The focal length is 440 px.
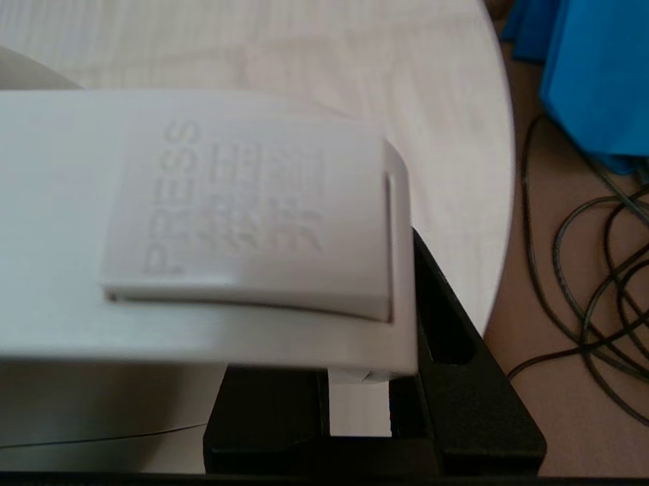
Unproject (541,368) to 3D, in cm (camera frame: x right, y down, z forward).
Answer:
(24.0, 14.0, 48.6)

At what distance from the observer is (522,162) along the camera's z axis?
541mm

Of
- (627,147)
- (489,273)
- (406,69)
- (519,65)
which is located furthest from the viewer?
(519,65)

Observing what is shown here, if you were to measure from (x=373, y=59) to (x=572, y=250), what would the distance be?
1.267 feet

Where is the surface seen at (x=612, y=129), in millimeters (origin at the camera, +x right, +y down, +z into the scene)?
(316, -124, 484)

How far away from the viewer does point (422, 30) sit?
0.26m

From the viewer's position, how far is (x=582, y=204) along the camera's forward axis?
0.53m

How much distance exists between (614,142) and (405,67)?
0.37 meters

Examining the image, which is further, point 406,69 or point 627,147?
point 627,147

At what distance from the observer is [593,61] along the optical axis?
450 mm

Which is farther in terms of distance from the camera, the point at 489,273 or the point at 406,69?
the point at 406,69

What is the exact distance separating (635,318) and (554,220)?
13.8 centimetres

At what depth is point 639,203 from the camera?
1.685 feet

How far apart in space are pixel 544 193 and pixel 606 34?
176mm

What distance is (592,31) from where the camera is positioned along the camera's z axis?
0.44 meters

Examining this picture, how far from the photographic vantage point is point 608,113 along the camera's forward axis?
47.6cm

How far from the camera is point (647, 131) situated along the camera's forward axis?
0.49m

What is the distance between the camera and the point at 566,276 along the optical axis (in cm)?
50.9

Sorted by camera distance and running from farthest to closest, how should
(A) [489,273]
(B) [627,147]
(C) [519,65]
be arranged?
(C) [519,65] > (B) [627,147] > (A) [489,273]

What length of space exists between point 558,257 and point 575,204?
0.07 m

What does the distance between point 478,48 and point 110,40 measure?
0.742ft

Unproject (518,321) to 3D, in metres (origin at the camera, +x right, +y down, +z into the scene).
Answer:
(0.220, 0.089, 0.499)

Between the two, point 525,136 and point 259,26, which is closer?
point 259,26
